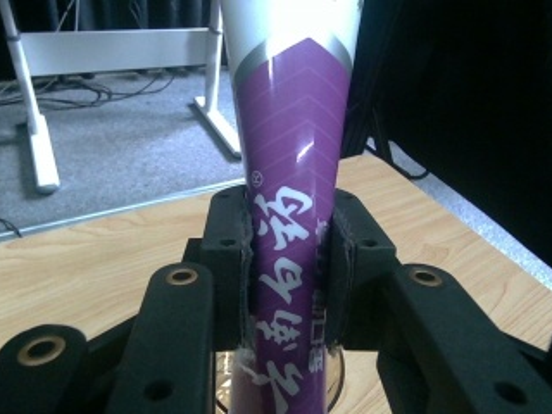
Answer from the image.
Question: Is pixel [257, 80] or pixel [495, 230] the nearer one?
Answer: pixel [257, 80]

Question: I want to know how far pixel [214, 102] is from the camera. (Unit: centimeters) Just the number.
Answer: 180

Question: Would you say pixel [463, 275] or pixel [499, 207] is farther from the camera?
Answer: pixel [499, 207]

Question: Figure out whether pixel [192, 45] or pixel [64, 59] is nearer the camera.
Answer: pixel [64, 59]

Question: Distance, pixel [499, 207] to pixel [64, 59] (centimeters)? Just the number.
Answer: 160

